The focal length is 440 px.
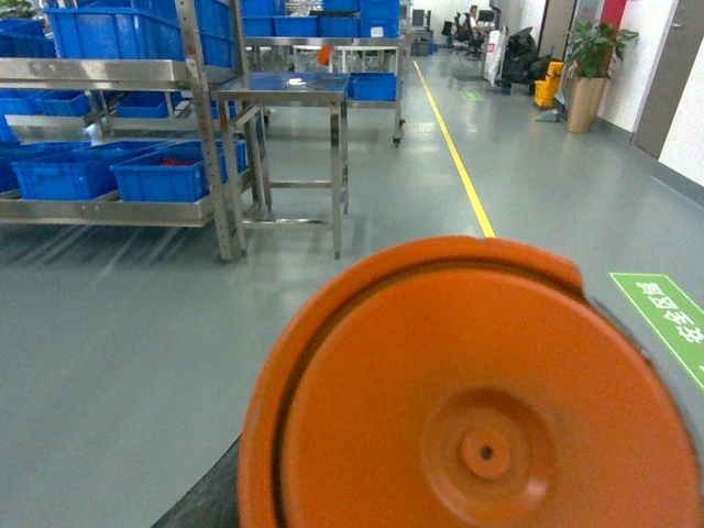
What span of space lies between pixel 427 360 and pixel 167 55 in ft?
6.638

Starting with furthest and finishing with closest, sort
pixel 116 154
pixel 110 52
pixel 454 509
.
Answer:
pixel 116 154 > pixel 110 52 > pixel 454 509

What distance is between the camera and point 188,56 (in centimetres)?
167.4

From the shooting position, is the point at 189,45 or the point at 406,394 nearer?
the point at 406,394

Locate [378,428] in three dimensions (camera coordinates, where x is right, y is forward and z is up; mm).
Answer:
(3, 78, -27)

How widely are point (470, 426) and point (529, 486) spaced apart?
0.014 metres

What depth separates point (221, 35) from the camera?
2.157m

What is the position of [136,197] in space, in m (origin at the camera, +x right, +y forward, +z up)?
(-0.955, 1.891, 0.330)

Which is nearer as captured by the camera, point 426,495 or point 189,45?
point 426,495

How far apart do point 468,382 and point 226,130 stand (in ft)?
6.570

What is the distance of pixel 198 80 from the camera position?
1.720 m

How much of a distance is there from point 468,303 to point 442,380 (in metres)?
0.015

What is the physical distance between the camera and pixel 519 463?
0.077 meters

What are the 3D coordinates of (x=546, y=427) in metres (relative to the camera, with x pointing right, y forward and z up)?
(0.033, 0.078, -0.027)

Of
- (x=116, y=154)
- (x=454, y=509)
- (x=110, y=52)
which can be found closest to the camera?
(x=454, y=509)

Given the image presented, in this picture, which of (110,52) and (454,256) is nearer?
(454,256)

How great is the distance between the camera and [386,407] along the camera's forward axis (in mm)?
79

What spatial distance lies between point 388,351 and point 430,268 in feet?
0.056

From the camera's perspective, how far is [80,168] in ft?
6.136

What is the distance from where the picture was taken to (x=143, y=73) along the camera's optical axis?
1586 millimetres

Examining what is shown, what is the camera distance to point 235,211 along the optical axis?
2091mm

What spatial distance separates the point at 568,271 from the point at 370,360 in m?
0.040

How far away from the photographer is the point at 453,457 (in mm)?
77
